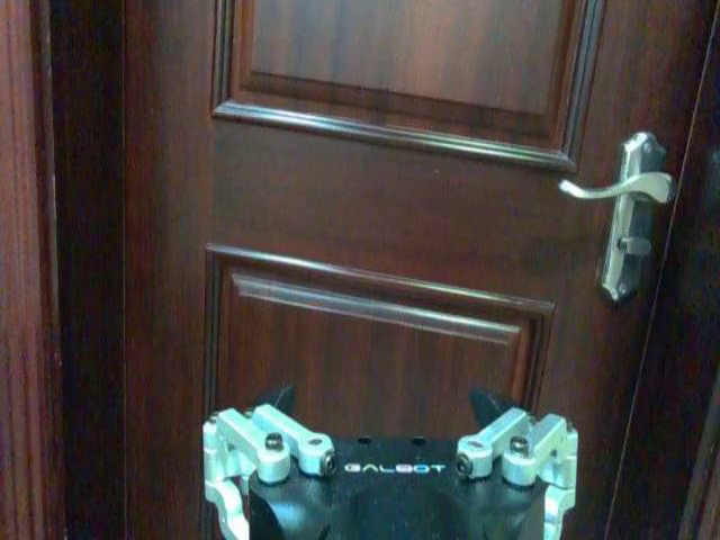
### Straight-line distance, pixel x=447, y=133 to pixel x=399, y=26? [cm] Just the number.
11.0

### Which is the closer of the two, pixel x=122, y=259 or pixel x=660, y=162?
pixel x=660, y=162

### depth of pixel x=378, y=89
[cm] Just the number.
44.9

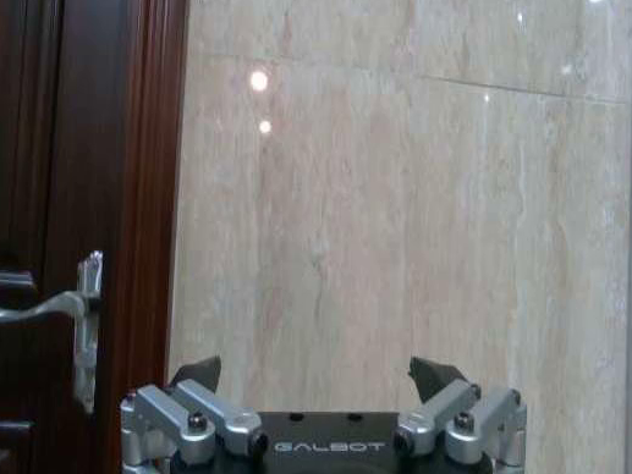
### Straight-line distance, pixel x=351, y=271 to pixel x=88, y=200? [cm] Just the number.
34.0

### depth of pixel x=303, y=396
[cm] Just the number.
42.5

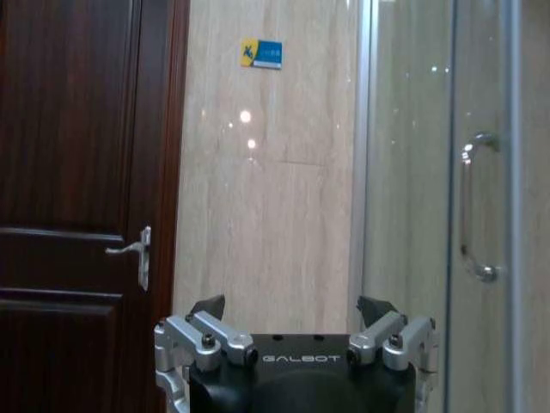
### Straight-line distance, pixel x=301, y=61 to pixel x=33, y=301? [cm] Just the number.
100.7

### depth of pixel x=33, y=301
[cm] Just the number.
87.8

